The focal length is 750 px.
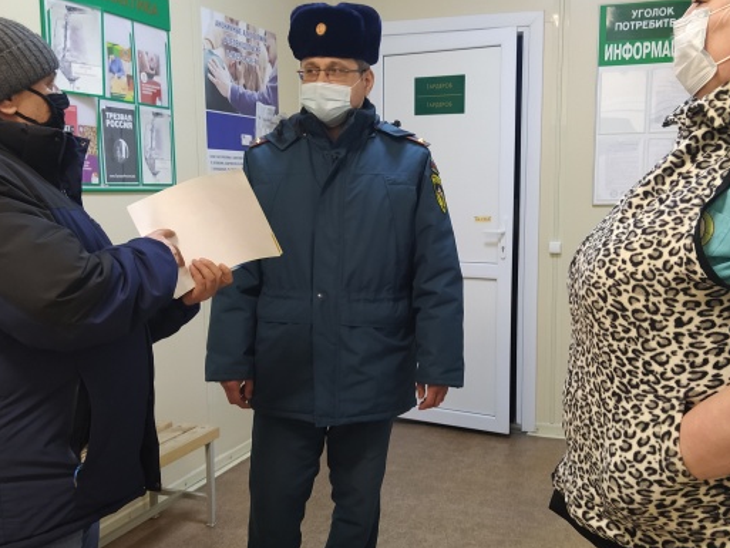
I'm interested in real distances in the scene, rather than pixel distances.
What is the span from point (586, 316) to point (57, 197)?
33.5 inches

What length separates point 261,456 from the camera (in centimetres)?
187

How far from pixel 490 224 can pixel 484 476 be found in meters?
1.26

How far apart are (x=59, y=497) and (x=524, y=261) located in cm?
297

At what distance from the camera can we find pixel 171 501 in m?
2.98

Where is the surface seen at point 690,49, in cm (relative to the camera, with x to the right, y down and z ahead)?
(43, -30, 100)

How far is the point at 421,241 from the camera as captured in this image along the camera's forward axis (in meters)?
1.86

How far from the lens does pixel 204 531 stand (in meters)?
2.72

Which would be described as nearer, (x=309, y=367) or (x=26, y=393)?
(x=26, y=393)

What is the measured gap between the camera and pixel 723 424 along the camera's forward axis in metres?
0.79

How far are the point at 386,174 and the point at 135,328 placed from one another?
2.54 feet

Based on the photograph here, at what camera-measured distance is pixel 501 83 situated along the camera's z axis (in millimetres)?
3709

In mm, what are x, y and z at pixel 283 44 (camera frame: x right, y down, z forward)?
(-409, -1159, 3898)

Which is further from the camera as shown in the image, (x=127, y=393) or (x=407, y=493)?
(x=407, y=493)

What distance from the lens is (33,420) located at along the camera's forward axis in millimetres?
1159

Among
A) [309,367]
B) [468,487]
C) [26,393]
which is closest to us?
[26,393]

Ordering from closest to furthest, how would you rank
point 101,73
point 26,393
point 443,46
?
point 26,393 → point 101,73 → point 443,46

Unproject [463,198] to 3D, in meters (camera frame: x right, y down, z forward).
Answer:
(0.50, -0.38, 3.86)

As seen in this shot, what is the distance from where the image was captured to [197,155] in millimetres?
3169

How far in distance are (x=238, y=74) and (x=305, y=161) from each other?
1769 millimetres

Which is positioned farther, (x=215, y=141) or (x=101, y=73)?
(x=215, y=141)

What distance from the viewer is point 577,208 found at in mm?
3713

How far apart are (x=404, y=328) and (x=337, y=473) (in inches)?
16.0
